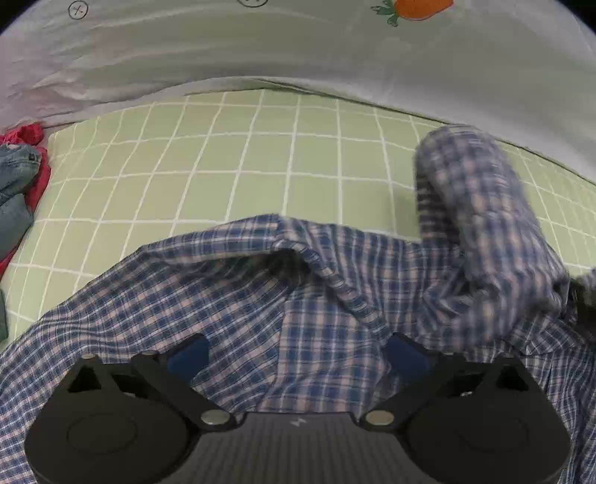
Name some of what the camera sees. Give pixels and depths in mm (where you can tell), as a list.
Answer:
- quilt (298,56): 218 mm
- shirt (231,298): 162 mm
- bed (261,168): 216 mm
- cloth (35,179)

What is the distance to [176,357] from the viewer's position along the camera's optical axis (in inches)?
3.87

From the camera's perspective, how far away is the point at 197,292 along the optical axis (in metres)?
0.161

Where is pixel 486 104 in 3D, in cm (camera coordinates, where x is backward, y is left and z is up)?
(-22.0, -21.0, 17.9)

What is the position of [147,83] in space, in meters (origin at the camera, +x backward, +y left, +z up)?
(-0.244, 0.170, 0.211)

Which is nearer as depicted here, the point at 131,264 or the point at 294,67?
the point at 131,264

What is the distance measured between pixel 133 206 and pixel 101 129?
157 millimetres

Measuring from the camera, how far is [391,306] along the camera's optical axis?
0.165 meters

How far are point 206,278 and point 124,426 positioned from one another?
0.118 m

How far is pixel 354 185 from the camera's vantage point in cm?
21.1

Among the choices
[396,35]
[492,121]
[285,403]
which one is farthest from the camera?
[492,121]

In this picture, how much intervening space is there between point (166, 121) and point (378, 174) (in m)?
0.218

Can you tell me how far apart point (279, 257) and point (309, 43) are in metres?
0.207

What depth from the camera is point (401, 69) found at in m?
0.214

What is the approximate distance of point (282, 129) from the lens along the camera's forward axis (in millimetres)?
238

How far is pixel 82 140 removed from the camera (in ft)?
0.791

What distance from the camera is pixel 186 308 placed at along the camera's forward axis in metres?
0.158

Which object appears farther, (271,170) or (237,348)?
(271,170)
